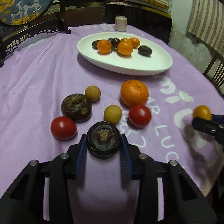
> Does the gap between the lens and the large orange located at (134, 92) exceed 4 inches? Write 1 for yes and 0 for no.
1
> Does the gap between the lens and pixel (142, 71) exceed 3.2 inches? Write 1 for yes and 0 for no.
1
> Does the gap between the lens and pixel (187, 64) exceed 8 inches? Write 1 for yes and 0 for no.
1
